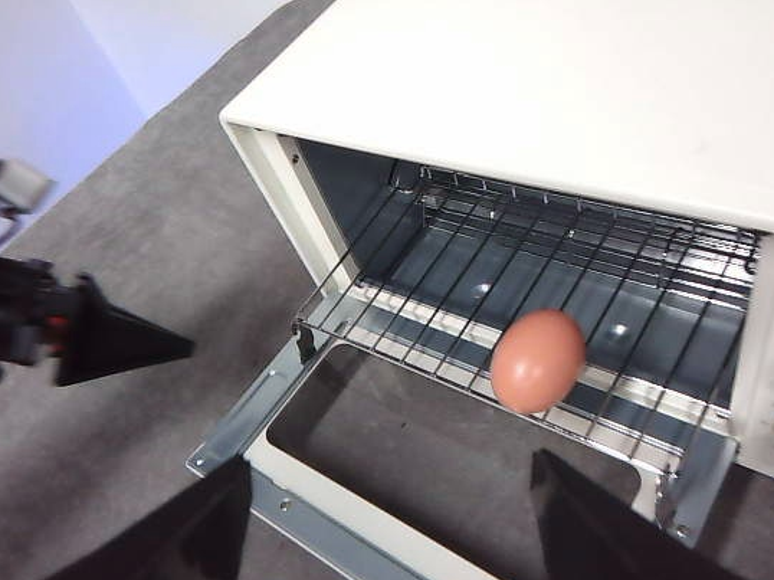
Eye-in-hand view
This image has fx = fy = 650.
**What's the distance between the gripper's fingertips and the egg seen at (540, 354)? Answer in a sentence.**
From the end effector fingertips to the egg seen at (540, 354) it is 23.2 cm.

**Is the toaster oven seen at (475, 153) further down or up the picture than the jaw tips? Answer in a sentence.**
In the picture, the toaster oven seen at (475, 153) appears further up.

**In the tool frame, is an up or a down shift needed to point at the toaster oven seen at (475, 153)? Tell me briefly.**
Move the gripper up.

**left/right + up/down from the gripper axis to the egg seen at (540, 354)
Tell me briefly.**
It's 7.9 cm right and 7.0 cm down.

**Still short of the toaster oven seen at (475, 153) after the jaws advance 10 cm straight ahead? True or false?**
true

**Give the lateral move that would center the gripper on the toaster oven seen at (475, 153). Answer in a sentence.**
The left-right offset of the toaster oven seen at (475, 153) with respect to the end effector is 3.6 cm right.

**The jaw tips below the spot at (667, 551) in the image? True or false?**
False.

